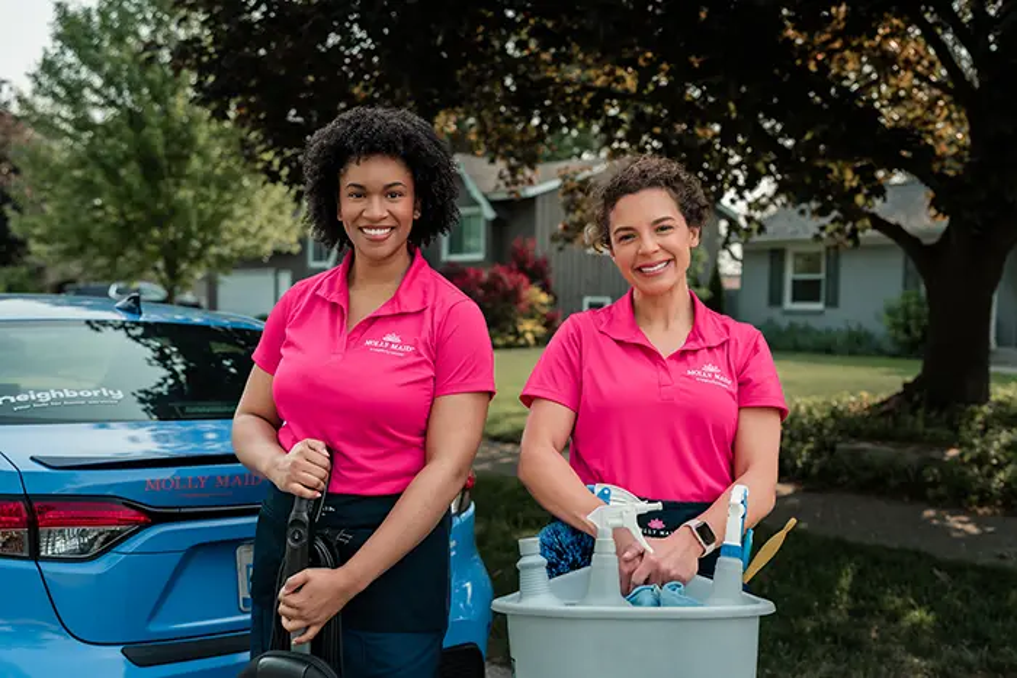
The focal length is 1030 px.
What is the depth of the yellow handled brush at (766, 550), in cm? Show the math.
Edges: (796, 518), (742, 580)
Actual size parallel to the image plane ≈ 16.2 cm
Size in the image = sqrt((796 - 742)^2 + (580 - 518)^2) = 82 px
Distance = focal length * actual size / size in the image = 1030 * 16.2 / 82 = 203.5 cm
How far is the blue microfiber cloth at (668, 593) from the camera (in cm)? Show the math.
Edges: (627, 601), (700, 601)
Actual size parallel to the image plane ≈ 13.4 cm
Size in the image = 700 - 627 = 73 px
Distance = focal length * actual size / size in the image = 1030 * 13.4 / 73 = 189.1 cm
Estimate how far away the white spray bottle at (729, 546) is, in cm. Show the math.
Edges: (735, 484), (728, 605)
Actual size parallel to the image plane ≈ 22.2 cm
Size in the image = sqrt((735 - 728)^2 + (605 - 484)^2) = 121 px
Distance = focal length * actual size / size in the image = 1030 * 22.2 / 121 = 189.0 cm
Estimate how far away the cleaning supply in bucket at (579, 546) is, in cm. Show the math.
Edges: (538, 541), (663, 507)
Actual size parallel to the image plane ≈ 28.3 cm
Size in the image = sqrt((663 - 538)^2 + (541 - 507)^2) = 130 px
Distance = focal length * actual size / size in the image = 1030 * 28.3 / 130 = 224.2 cm
